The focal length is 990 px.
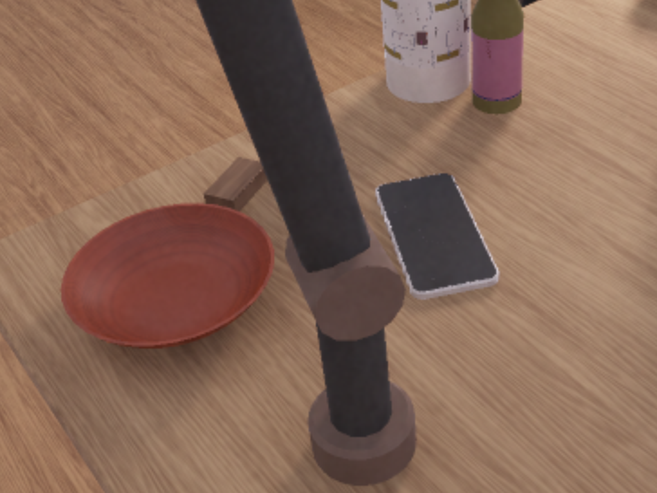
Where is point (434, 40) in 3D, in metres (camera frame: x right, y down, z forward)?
(0.102, -0.199, 0.947)

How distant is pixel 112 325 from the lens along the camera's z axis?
77.4 centimetres

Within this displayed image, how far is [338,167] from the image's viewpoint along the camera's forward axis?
50.6cm

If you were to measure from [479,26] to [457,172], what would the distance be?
14.1 cm

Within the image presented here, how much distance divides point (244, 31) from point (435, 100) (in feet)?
1.884

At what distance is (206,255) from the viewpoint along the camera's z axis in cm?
83.3

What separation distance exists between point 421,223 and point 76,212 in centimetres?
31.6

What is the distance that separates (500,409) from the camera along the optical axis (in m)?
0.683

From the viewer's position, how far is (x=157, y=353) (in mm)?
760

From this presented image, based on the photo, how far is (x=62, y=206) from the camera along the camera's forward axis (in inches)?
96.88

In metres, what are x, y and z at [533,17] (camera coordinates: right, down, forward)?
(0.234, -0.262, 1.109)

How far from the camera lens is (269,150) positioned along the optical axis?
0.487 meters

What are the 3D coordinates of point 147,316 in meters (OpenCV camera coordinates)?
(-0.142, 0.055, 0.786)

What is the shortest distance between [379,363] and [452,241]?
0.235m

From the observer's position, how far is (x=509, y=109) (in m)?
0.963

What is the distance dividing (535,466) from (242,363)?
9.04 inches

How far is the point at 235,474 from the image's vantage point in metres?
0.666
